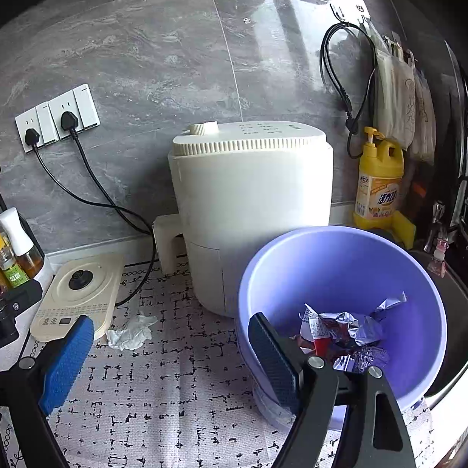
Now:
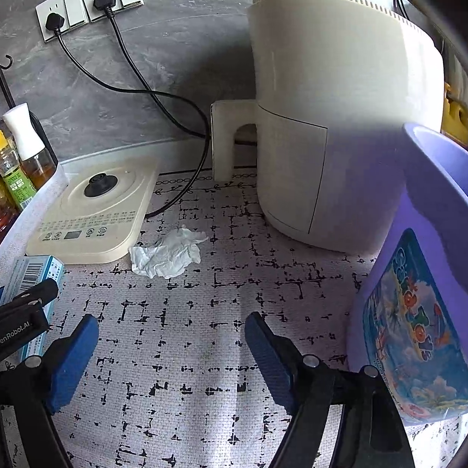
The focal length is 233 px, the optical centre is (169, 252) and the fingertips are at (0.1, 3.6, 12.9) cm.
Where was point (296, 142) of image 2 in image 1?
[203, 259]
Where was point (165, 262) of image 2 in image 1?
[129, 340]
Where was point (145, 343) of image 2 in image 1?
[121, 391]
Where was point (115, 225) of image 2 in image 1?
[94, 314]
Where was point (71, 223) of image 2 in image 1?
[62, 312]
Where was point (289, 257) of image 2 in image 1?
[214, 328]
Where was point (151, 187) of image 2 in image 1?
[117, 282]
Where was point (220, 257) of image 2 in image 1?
[166, 333]
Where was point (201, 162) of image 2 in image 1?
[154, 254]
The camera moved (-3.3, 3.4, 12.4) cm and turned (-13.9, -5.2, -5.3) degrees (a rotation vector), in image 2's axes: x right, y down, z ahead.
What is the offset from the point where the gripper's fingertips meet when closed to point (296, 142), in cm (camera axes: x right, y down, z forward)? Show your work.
Same point in image 1: (203, 259)
Lens distortion: too large to triangulate
Depth ≈ 15.2 cm
Right of the camera ≈ 10.2 cm
Down from the camera ≈ -8.9 cm
From the fingertips = (right, down, depth) − fingertips = (10.2, -8.9, 15.2) − (0.1, 3.6, 12.9) = (10.1, -12.5, 2.3) cm
Is that point where the fingertips would close? no
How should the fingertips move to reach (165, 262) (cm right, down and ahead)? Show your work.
Same point in image 1: (129, 340)
Lens distortion: too large to triangulate
Depth ≈ 22.4 cm
Right of the camera = (x − centre x) × depth ÷ focal length = (165 − 169) × 22.4 ÷ 233 = -0.4 cm
Down from the camera = (y − centre y) × depth ÷ focal length = (262 − 252) × 22.4 ÷ 233 = 1.0 cm
From the fingertips = (right, down, depth) − fingertips = (-0.4, 1.0, 22.4) − (0.1, 3.6, 12.9) = (-0.5, -2.6, 9.5) cm
Is that point where the fingertips would close? no
